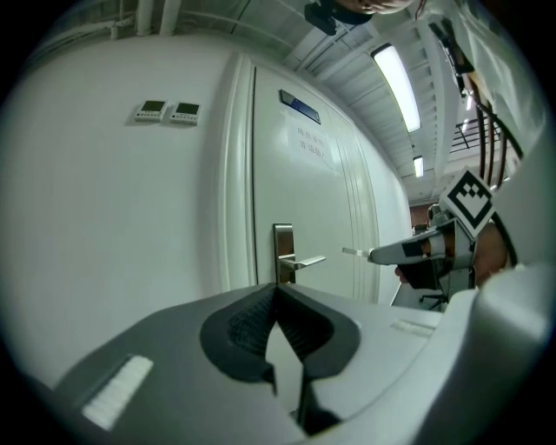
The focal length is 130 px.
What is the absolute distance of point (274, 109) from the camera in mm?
462

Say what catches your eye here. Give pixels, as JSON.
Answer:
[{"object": "key", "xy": [355, 252]}]

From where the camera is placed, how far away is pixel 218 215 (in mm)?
293

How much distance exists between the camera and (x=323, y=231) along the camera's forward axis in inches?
20.60

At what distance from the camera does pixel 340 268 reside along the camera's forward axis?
0.565 m

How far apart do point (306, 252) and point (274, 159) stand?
348mm

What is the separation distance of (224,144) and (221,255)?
292 millimetres

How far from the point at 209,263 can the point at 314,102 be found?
41.46 inches

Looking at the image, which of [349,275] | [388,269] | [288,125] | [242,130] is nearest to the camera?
[242,130]

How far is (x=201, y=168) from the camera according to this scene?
30.1cm

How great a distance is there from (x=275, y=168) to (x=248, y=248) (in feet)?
0.914

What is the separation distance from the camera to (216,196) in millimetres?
298

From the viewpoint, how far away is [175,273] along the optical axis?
243mm

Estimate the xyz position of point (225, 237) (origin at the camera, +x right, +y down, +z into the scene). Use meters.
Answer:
(-0.126, 0.038, 0.299)

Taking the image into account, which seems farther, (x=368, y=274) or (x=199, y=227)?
(x=368, y=274)

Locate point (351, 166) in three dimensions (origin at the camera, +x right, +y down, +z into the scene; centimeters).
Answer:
(48.4, -36.8, 76.4)

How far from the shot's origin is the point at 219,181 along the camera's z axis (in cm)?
30.0

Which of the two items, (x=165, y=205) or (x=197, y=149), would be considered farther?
(x=197, y=149)
